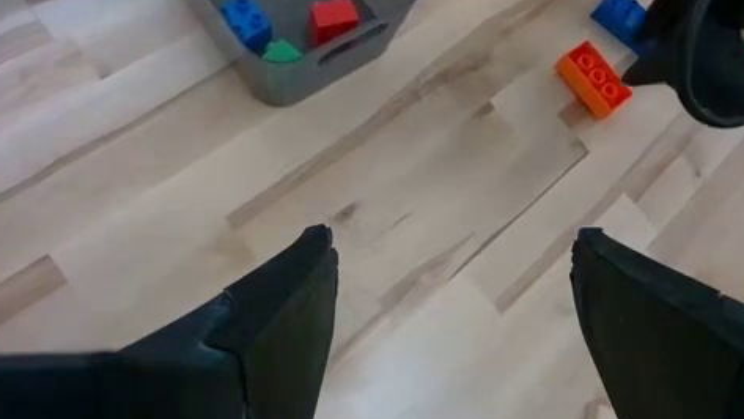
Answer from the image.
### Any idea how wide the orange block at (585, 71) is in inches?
1.5 inches.

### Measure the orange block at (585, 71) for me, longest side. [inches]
2.4 inches.

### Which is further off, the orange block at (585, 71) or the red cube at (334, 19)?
The orange block.

